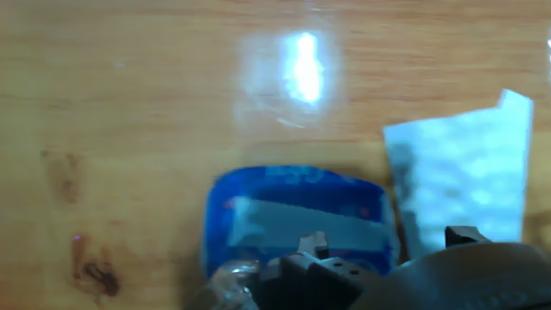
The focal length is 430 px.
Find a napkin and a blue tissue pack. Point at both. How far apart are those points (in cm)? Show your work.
Napkin: pixel (457, 154), depth ≈ 34.2 cm
Blue tissue pack: pixel (273, 203), depth ≈ 30.8 cm
Offset across the image ≈ 14.7 cm
Depth offset = 34.2 - 30.8 = 3.4 cm
Distance = sqrt(offset across the image^2 + depth offset^2) = sqrt(14.7^2 + 3.4^2) = 15.1 cm
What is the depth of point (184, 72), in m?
0.33
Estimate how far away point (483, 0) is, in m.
0.34
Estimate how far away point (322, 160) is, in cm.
33.7
